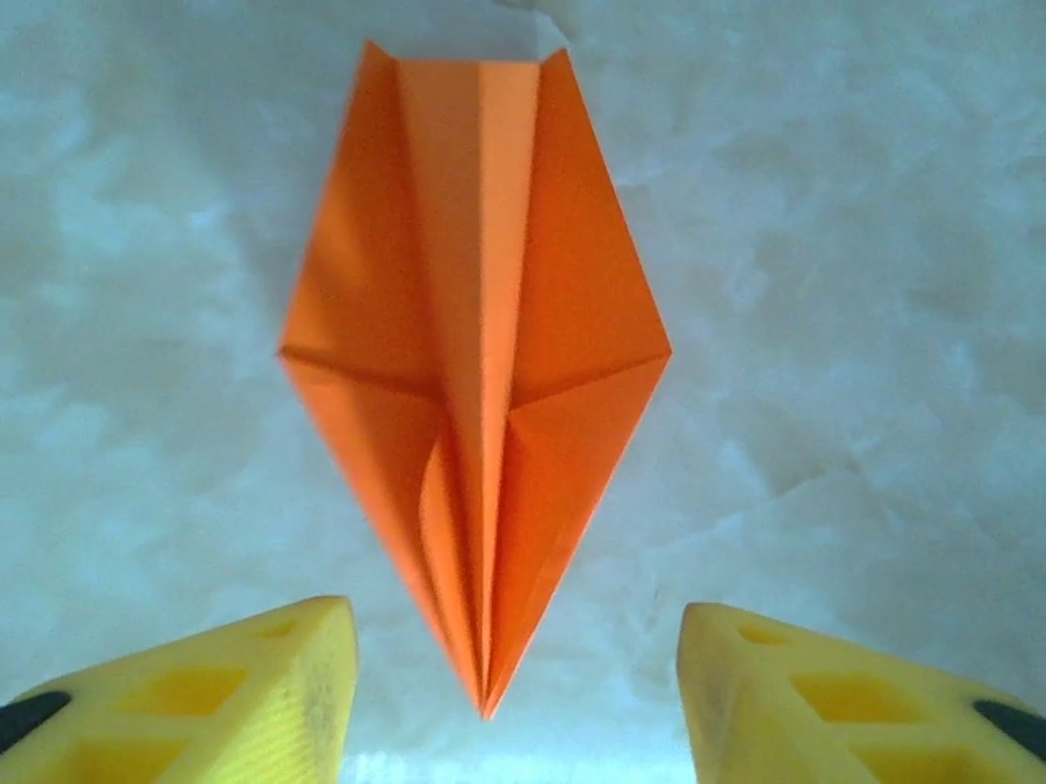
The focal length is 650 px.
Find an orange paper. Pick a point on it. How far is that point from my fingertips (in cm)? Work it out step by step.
Where the fingertips would meet: pixel (517, 632), depth ≈ 9.4 cm
Orange paper: pixel (474, 351), depth ≈ 16.6 cm
Ahead = object depth - fingertip depth = 16.6 - 9.4 = 7.2 cm
Right of the fingertips ≈ -1.0 cm
Down from the fingertips ≈ -4.6 cm
Distance = sqrt(ahead^2 + right^2 + down^2) = sqrt(7.2^2 + (-1.0)^2 + (-4.6)^2) = 8.6 cm
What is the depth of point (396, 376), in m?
0.19
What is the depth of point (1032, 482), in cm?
22.6
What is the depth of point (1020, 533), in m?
0.23
